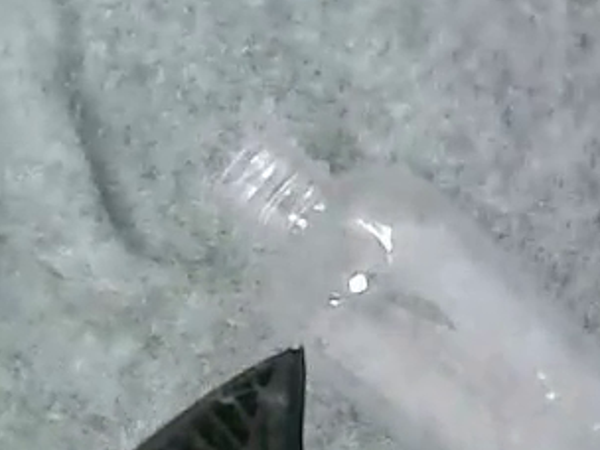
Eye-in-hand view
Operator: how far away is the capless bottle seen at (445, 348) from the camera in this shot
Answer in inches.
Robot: 8 inches.
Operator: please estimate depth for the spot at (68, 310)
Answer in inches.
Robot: 7 inches.
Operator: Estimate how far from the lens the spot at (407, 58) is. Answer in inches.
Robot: 8 inches.
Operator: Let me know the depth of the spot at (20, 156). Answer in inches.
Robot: 7 inches.
